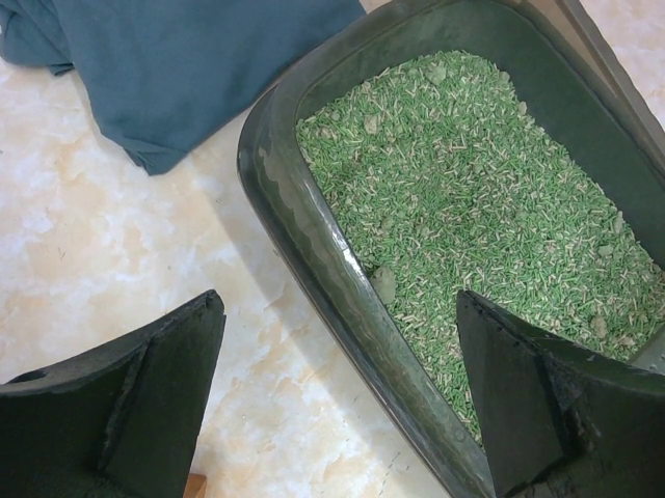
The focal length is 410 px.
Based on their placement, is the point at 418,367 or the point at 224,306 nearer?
the point at 418,367

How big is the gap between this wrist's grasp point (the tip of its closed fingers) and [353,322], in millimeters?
90

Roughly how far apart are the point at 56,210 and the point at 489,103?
0.352 meters

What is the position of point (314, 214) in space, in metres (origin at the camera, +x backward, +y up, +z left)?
(-0.218, 0.019, 0.013)

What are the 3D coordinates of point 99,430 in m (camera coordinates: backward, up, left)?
(-0.072, -0.032, 0.043)

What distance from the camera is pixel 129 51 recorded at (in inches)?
11.61

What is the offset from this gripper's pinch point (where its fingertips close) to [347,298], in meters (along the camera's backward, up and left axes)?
(-0.080, -0.008, -0.004)

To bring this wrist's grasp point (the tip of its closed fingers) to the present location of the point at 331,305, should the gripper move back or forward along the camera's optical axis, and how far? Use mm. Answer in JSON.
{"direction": "forward", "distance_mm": 97}

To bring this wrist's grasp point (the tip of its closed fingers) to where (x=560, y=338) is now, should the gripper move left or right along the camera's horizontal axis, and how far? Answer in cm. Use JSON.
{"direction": "right", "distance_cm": 5.4}

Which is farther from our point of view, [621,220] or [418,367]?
[621,220]

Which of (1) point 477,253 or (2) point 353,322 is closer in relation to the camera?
(2) point 353,322

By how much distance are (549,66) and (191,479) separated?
0.398 meters

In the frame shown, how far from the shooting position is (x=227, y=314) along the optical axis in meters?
0.303

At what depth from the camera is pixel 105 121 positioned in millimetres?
286

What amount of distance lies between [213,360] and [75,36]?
0.279 meters

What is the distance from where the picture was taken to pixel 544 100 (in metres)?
0.324

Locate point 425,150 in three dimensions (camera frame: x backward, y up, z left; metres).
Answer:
(-0.331, 0.080, -0.071)

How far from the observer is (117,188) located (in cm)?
31.0

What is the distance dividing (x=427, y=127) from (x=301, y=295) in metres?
0.169

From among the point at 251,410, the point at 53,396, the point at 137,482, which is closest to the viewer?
the point at 53,396

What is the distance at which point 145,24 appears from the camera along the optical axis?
0.302 m

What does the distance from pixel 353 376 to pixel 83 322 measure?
0.202m

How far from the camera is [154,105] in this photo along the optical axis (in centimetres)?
29.3

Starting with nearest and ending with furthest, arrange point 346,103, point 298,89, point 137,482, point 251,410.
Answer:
point 137,482, point 298,89, point 251,410, point 346,103

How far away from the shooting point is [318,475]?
291mm

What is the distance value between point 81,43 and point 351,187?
0.218m

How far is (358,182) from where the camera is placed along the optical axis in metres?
0.308
